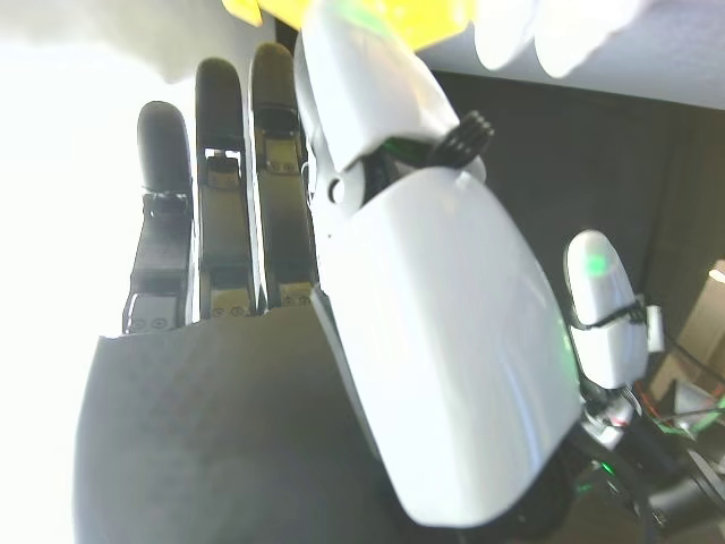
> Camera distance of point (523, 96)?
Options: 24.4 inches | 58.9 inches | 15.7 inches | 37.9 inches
24.4 inches
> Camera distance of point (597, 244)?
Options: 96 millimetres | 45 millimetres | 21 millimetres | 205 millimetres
205 millimetres
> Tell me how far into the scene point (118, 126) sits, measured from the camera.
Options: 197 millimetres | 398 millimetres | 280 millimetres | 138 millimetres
280 millimetres
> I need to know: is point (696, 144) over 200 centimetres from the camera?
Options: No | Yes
No
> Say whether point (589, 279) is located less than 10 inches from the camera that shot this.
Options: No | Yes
Yes
